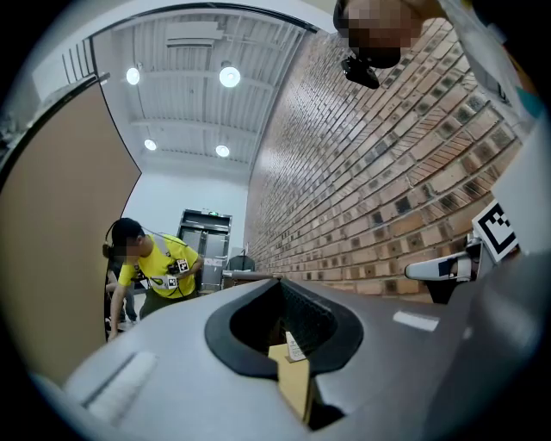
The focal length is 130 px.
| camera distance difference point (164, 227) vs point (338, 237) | 309.3 cm |
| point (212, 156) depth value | 525.3 cm |
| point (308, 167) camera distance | 93.2 cm |
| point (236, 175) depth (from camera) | 550.0 cm |
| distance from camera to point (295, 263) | 92.6 cm |
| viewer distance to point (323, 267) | 64.2 cm |
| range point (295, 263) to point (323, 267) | 31.2 cm |
